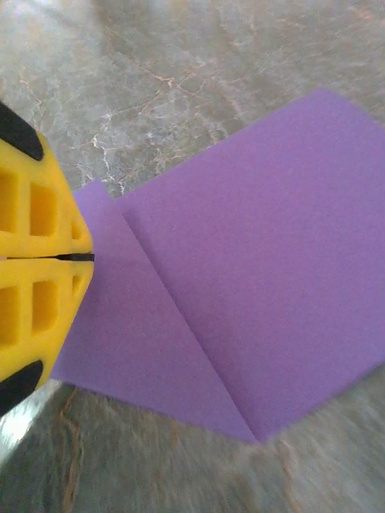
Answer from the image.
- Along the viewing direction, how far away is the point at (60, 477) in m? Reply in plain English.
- The distance from the camera to the point at (60, 477) is 0.08 meters.
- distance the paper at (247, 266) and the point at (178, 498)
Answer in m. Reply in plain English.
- Going straight from the paper at (247, 266) to the point at (178, 498) covers 0.07 meters.
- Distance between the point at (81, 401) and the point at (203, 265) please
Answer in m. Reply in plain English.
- The point at (81, 401) and the point at (203, 265) are 0.06 meters apart.
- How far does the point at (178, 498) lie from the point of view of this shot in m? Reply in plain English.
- The point at (178, 498) is at a depth of 0.07 meters.
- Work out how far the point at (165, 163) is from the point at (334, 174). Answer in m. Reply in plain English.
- The point at (165, 163) and the point at (334, 174) are 0.08 meters apart.
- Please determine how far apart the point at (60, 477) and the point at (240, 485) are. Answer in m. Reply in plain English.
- Taking depth into account, the point at (60, 477) and the point at (240, 485) are 0.05 meters apart.
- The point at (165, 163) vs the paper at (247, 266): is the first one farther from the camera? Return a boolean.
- true
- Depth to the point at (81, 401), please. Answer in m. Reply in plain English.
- The distance between the lens and the point at (81, 401) is 0.09 meters.
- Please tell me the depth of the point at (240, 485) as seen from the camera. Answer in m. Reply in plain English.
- The point at (240, 485) lies at roughly 0.07 meters from the camera.
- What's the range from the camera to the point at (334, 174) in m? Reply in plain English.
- In camera coordinates, the point at (334, 174) has a depth of 0.13 meters.
